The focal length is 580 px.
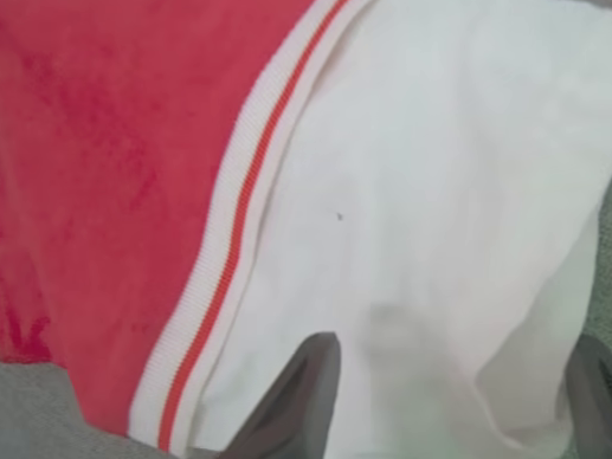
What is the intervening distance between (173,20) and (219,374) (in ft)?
0.330

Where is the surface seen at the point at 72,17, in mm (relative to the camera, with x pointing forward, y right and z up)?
(200, -69, 65)

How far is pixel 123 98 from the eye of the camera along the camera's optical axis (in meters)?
0.187

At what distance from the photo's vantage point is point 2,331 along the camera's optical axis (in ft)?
0.642

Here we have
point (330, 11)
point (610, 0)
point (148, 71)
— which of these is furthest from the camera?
point (148, 71)

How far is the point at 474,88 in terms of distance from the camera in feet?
0.390

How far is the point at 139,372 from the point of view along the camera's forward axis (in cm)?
17.0

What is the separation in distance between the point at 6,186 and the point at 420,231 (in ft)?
0.452

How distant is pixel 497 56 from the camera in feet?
0.382

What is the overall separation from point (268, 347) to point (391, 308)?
0.132 ft

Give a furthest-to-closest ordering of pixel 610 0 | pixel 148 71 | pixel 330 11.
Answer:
pixel 148 71, pixel 330 11, pixel 610 0

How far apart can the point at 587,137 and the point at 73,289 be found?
0.145m

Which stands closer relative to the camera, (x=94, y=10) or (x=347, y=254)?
(x=347, y=254)

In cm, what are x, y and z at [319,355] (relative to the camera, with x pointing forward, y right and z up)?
(9.7, 0.2, -2.1)

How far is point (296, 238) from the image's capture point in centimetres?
14.8

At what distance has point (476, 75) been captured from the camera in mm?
119

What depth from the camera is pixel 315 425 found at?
87 millimetres

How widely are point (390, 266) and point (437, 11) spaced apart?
5.7 cm

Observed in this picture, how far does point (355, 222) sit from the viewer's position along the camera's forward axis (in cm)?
13.5

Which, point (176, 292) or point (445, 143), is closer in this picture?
point (445, 143)

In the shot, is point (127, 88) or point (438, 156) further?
point (127, 88)

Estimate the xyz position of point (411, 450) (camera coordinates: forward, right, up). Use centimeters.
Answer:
(12.8, 2.3, -4.9)

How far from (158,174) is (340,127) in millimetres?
62
